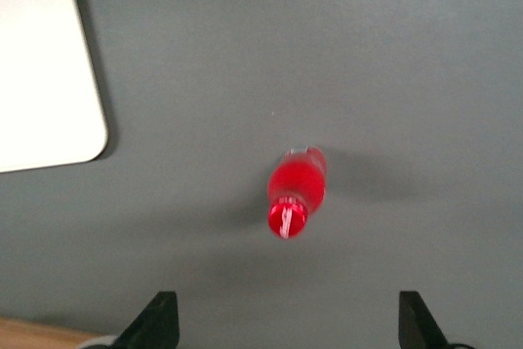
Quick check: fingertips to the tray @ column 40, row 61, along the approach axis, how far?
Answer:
About 27.4 cm along the axis.
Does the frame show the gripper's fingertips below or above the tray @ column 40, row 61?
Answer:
In the frame, the gripper's fingertips are below the tray @ column 40, row 61.
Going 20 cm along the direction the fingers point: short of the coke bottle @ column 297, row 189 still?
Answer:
No.
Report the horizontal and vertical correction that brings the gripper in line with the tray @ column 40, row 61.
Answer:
28.7 cm to the left and 13.8 cm up, then it's aligned.
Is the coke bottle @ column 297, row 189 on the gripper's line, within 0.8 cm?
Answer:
No.
